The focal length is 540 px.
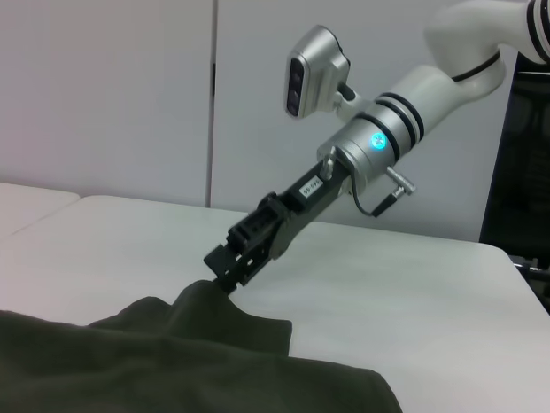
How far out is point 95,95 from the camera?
760mm

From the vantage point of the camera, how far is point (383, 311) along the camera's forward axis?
1.710 ft

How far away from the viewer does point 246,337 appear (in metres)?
0.445

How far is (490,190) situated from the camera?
734 millimetres

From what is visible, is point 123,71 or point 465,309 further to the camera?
point 123,71

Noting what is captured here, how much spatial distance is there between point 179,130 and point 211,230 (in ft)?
0.529

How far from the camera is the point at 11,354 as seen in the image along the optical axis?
39.7 centimetres

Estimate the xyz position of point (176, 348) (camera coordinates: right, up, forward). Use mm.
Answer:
(-71, -102, 388)

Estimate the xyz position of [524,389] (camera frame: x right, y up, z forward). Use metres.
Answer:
(0.191, -0.140, 0.418)

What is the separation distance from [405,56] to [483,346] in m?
0.379

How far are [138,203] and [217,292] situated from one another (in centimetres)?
37.5

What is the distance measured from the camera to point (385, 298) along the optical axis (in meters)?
0.549

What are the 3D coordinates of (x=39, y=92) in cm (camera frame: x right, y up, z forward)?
(-33.4, 16.2, 77.1)

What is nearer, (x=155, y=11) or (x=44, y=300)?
(x=44, y=300)

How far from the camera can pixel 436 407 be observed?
1.276 feet

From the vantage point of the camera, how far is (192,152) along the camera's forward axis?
0.768 meters

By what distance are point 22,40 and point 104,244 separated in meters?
0.335

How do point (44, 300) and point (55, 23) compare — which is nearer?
point (44, 300)

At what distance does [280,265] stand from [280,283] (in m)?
0.045

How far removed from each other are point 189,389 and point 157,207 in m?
0.434

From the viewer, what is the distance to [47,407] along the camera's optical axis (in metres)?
0.348
